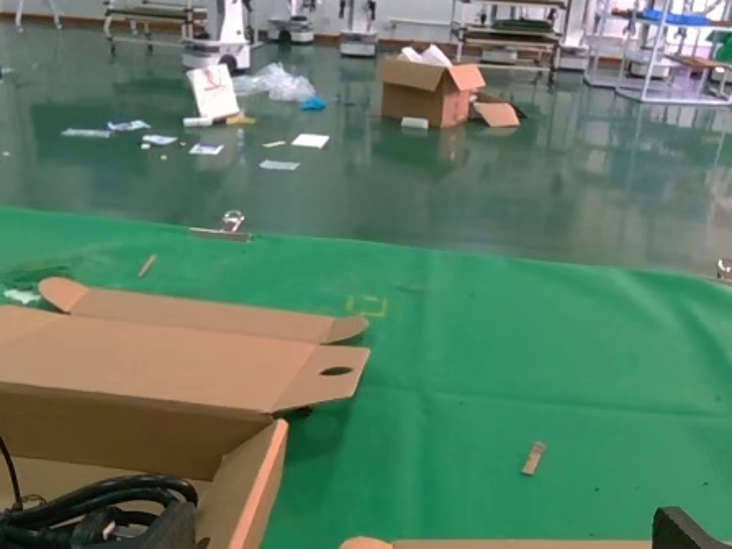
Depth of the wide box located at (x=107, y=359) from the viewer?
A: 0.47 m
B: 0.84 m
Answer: A: 0.47 m
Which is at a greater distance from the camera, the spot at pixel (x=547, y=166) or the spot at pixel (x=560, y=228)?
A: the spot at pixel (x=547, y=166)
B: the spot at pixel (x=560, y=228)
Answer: A: the spot at pixel (x=547, y=166)
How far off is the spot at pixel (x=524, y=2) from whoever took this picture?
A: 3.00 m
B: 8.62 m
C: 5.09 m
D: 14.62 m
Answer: C: 5.09 m
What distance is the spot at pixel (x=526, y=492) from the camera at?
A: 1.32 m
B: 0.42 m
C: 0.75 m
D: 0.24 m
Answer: B: 0.42 m
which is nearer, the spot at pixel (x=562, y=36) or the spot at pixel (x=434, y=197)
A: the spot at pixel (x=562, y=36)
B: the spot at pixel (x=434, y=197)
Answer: B: the spot at pixel (x=434, y=197)
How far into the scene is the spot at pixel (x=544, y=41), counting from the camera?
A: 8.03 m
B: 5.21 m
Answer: B: 5.21 m
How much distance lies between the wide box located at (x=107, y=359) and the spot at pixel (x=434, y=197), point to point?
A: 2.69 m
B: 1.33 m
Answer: A: 2.69 m
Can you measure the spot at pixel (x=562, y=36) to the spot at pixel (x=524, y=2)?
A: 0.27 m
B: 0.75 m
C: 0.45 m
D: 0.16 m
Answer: C: 0.45 m
